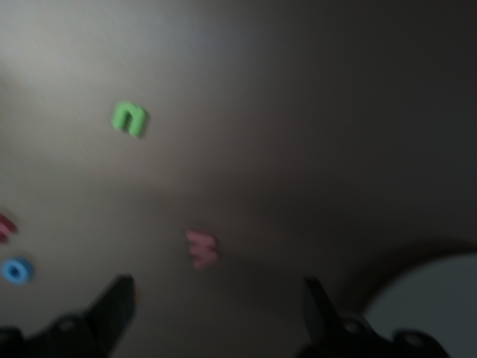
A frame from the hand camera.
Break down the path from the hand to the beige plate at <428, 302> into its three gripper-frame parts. 0.183 meters to the right, 0.062 meters down, 0.087 meters forward
